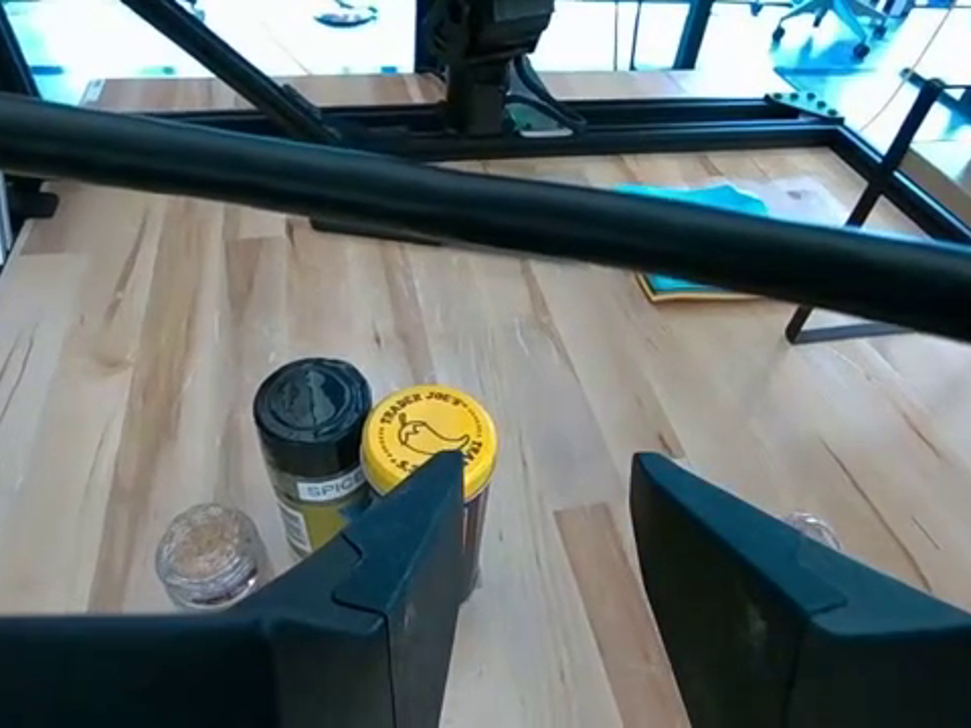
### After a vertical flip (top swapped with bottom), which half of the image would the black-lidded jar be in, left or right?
left

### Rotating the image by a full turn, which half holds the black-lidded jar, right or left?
left

